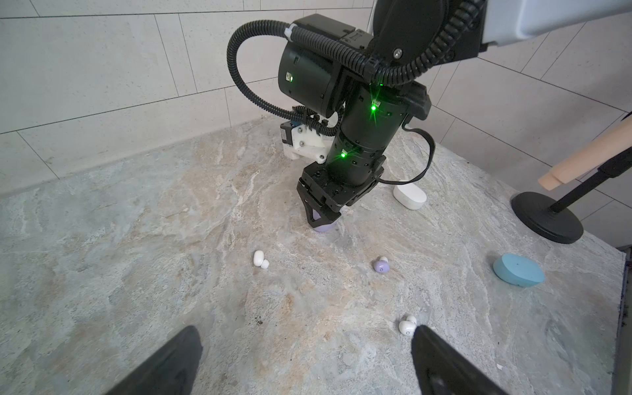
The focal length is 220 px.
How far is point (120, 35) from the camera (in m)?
0.35
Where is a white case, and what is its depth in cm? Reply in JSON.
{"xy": [410, 197], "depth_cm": 40.3}
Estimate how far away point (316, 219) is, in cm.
32.7
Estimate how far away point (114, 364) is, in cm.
23.1
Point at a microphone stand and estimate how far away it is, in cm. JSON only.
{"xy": [547, 222], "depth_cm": 41.7}
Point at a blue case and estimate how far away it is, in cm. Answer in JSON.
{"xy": [517, 270], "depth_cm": 33.1}
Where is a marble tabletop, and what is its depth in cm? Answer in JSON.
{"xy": [102, 239], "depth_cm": 31.7}
